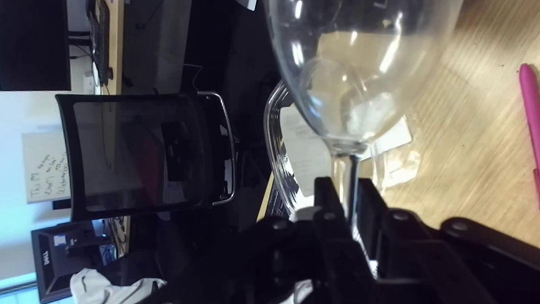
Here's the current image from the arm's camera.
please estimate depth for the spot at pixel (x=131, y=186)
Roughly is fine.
1.5 meters
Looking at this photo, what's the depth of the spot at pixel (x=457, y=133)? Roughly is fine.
0.4 meters
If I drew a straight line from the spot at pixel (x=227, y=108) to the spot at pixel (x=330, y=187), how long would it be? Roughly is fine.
2.9 meters
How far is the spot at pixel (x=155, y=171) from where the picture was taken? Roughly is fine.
1.7 meters
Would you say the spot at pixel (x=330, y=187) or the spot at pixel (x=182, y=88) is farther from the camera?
the spot at pixel (x=182, y=88)
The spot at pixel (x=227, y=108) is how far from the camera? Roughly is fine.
3.0 meters
